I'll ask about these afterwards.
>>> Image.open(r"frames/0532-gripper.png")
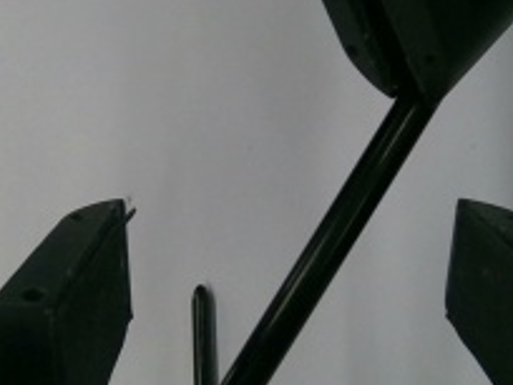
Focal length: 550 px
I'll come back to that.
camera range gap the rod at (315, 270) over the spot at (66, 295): 2.9 cm
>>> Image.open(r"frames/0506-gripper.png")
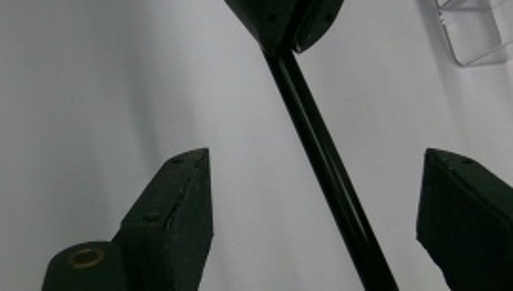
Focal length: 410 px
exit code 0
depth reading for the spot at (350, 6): 25.0 cm
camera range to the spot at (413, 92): 25.3 cm
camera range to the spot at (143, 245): 6.7 cm
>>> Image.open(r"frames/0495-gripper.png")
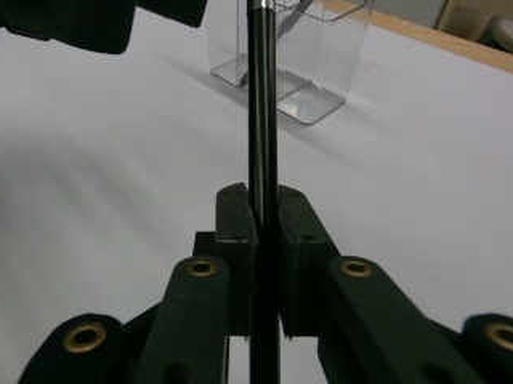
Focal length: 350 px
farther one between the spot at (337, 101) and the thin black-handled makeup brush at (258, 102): the spot at (337, 101)
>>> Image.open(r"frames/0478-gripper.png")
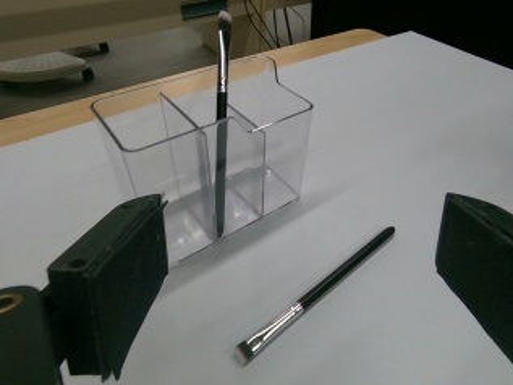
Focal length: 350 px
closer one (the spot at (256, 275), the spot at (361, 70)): the spot at (256, 275)
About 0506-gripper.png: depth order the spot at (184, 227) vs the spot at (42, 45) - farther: the spot at (42, 45)
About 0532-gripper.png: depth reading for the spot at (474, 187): 17.9 cm
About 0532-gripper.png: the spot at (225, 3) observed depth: 25.4 cm
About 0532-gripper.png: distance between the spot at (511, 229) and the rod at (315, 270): 3.3 cm
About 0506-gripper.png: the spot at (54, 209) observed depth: 16.7 cm
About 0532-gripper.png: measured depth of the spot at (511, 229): 8.7 cm
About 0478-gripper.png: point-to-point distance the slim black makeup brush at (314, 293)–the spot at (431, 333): 7.3 cm
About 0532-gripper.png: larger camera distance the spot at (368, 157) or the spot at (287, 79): the spot at (287, 79)
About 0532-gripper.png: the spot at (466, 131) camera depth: 18.4 cm
